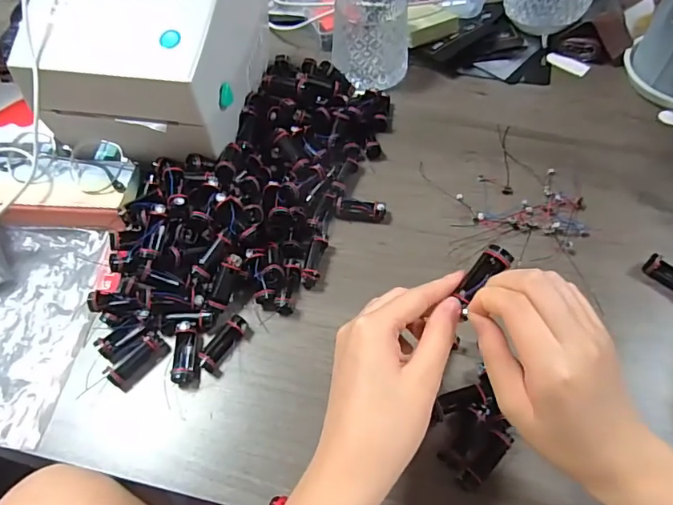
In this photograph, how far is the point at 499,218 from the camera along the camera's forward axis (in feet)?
1.505

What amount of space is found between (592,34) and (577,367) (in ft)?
1.572

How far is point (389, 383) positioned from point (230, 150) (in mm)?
303

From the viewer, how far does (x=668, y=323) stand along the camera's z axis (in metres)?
0.396

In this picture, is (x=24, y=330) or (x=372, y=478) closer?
(x=372, y=478)

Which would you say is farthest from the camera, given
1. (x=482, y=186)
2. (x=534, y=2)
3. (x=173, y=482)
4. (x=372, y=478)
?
(x=534, y=2)

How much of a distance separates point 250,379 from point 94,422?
0.121m

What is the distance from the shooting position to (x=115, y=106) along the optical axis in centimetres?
42.8

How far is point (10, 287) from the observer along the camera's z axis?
44.3cm

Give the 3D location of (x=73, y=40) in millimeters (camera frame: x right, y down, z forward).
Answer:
(-222, -179, 417)

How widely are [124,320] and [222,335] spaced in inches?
3.35

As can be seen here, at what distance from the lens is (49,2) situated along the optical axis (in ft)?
1.403

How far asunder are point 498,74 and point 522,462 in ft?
1.421

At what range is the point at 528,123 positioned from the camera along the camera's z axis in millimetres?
530

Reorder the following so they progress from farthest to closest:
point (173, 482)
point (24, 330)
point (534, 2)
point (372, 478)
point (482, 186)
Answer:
point (534, 2), point (482, 186), point (24, 330), point (173, 482), point (372, 478)

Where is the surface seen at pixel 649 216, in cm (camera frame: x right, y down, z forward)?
(29.4, -3.4, 45.7)

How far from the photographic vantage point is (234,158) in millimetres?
467

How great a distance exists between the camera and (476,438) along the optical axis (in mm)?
346

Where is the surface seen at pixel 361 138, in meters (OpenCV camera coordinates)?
(0.026, -0.118, 0.508)

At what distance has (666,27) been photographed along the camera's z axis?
49.8 centimetres

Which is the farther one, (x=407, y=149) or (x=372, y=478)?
(x=407, y=149)

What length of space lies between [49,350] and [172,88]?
24.1cm
